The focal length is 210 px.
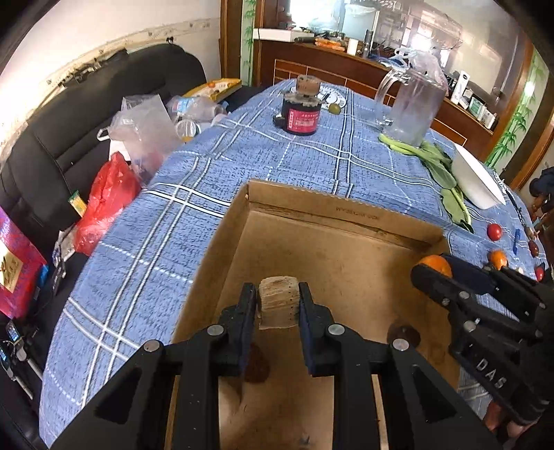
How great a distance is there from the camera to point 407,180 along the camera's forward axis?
26.4 cm

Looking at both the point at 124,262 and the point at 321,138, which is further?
the point at 321,138

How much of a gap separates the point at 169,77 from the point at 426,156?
108.0 cm

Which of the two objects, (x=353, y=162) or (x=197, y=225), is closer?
(x=197, y=225)

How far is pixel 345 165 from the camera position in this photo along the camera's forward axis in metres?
0.26

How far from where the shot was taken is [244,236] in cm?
19.0

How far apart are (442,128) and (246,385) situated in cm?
103.5

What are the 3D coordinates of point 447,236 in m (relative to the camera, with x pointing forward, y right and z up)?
(0.213, 0.224, -0.005)

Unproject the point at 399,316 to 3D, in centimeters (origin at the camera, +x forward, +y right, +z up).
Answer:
(15.5, 11.0, -7.4)

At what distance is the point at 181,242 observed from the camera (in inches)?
7.05

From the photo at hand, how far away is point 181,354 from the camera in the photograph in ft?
0.21

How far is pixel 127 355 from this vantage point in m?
0.12

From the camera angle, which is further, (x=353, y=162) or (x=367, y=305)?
(x=353, y=162)

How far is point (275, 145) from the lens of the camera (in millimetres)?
265

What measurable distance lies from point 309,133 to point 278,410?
0.34 metres

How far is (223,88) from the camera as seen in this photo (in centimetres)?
85.4

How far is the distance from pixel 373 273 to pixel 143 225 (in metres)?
0.22

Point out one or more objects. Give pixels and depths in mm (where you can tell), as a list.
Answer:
- pale tan chunk (279,305): 102 mm
- open cardboard box (332,208): 181 mm
- black sofa (87,138)
